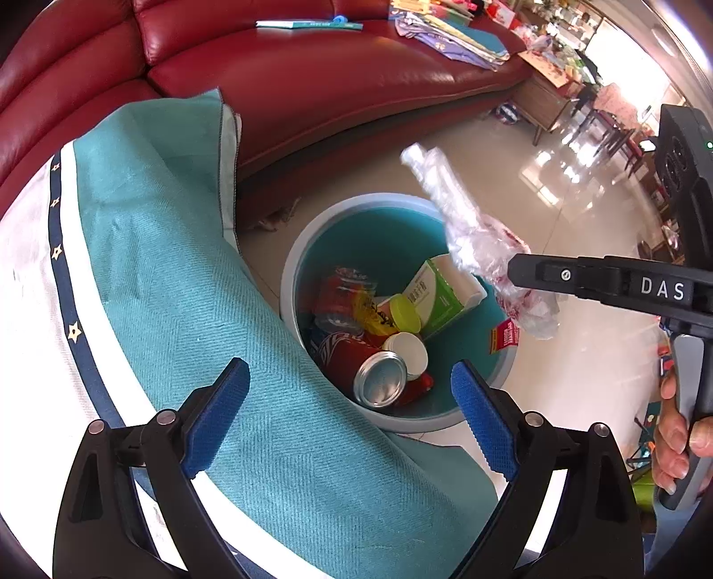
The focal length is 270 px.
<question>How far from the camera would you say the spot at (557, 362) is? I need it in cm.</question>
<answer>71.6 cm</answer>
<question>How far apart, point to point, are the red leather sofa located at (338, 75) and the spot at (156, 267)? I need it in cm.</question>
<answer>50.0 cm</answer>
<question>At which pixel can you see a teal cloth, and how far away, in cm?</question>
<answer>(169, 267), 15.1 cm</answer>
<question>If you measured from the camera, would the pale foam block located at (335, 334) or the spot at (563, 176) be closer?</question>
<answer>can't see any pale foam block</answer>
